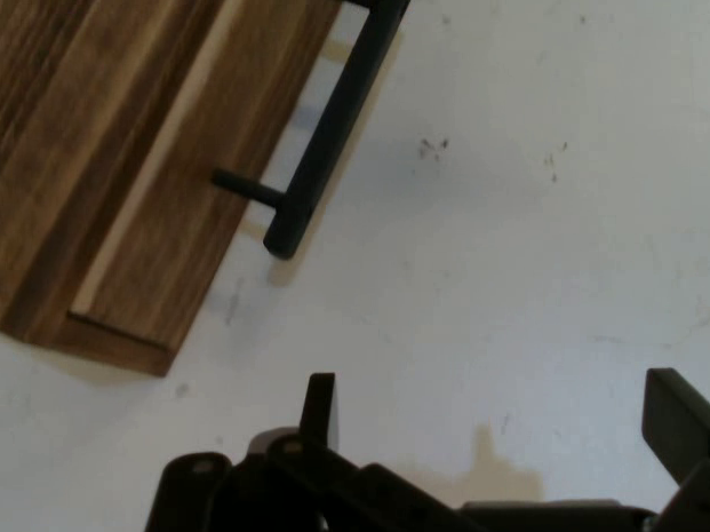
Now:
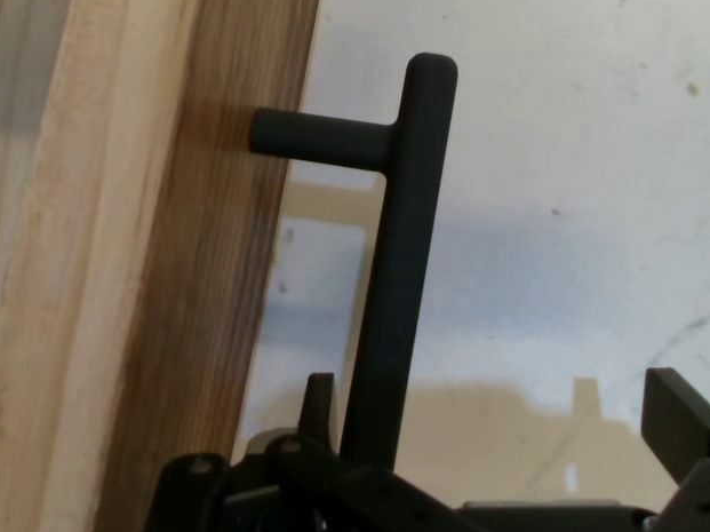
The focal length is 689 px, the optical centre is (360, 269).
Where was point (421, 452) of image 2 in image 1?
[630, 291]
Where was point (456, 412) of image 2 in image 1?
[658, 272]
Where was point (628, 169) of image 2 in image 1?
out of view
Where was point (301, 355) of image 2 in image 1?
[561, 220]
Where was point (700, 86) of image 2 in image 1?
out of view
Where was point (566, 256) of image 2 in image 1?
out of view
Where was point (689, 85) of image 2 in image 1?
out of view
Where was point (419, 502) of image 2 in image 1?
on the gripper
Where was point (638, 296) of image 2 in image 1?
out of view
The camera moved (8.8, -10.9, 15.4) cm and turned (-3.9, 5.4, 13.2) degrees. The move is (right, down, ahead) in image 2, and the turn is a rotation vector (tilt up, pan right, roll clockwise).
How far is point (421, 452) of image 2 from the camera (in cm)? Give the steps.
Same point in image 1: (630, 291)
Lens distortion: small
Without the rotation = (630, 291) rotated by (3.9, -5.4, -13.2) degrees = (551, 191)
Shift in y = 191 - 452 = -261 px
Pixels from centre = 191 - 269 = -78 px
Depth = (focal length × move down - pixels from centre × move ahead) / shift = (689 × (-10.9) - (-78) × 15.4) / (-261) = (-7510.1 - (-1201.2)) / (-261) = -6308.9 / (-261) = 24.2 cm
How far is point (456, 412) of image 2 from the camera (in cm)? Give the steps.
Same point in image 1: (658, 272)
Lens distortion: small
Without the rotation = (658, 272) rotated by (3.9, -5.4, -13.2) degrees = (573, 167)
Shift in y = 167 - 412 = -245 px
Pixels from centre = 167 - 269 = -102 px
Depth = (focal length × move down - pixels from centre × move ahead) / shift = (689 × (-10.9) - (-102) × 15.4) / (-245) = (-7510.1 - (-1570.8)) / (-245) = -5939.3 / (-245) = 24.2 cm
